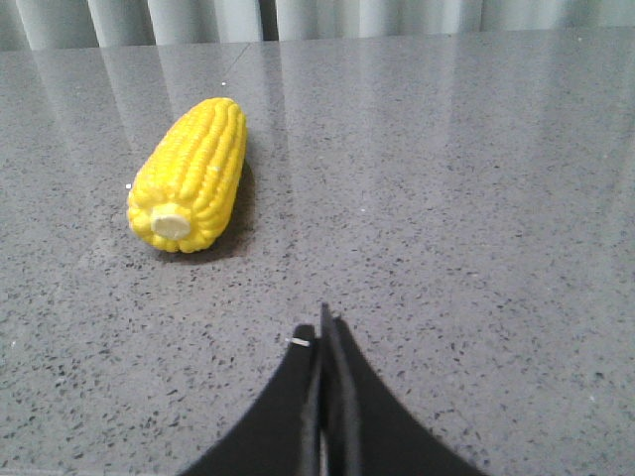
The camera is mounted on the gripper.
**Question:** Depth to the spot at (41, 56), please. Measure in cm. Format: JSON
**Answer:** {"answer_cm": 68.6}

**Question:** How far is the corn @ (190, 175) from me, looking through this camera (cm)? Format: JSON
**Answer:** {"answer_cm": 23.6}

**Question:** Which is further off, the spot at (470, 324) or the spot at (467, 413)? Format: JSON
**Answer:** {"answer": "spot at (470, 324)"}

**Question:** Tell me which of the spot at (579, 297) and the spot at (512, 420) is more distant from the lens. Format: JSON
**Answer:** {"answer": "spot at (579, 297)"}

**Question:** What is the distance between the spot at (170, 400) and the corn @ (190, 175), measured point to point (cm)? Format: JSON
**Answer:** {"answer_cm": 10.5}

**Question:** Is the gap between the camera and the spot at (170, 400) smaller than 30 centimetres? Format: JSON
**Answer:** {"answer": true}

